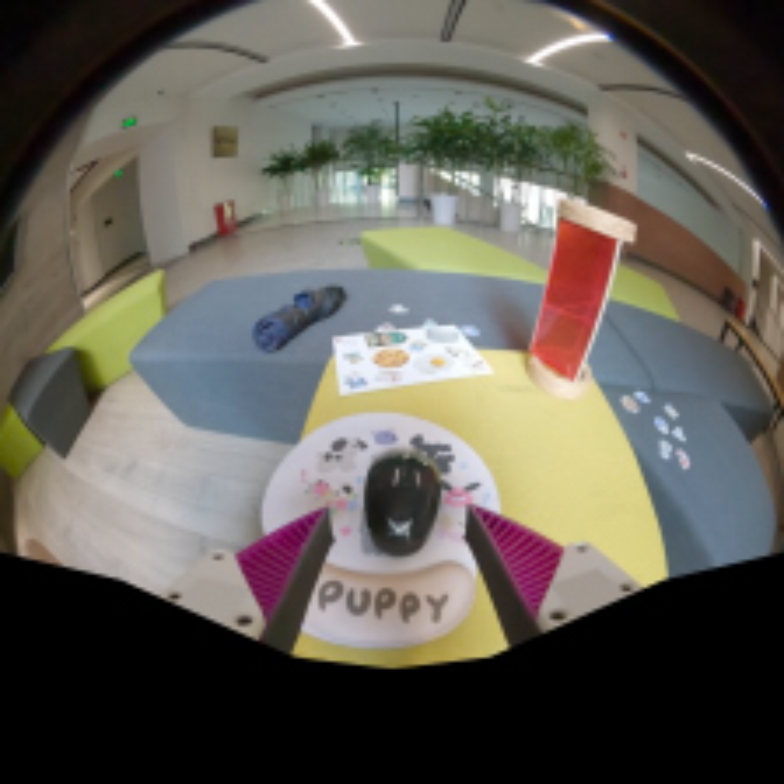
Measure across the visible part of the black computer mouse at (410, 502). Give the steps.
Physical size ≈ 5.7 cm
Edge pixels: (365, 502), (439, 502)
Size in the image = 439 - 365 = 74 px
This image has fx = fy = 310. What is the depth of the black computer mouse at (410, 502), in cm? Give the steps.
Depth = focal length × physical size / size in the image = 310 × 5.7 / 74 = 23.9 cm
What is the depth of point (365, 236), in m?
1.239
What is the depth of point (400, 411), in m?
0.356
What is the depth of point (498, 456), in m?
0.304
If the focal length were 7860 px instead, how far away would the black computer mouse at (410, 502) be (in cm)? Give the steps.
Depth = focal length × physical size / size in the image = 7860 × 5.7 / 74 = 605.4 cm
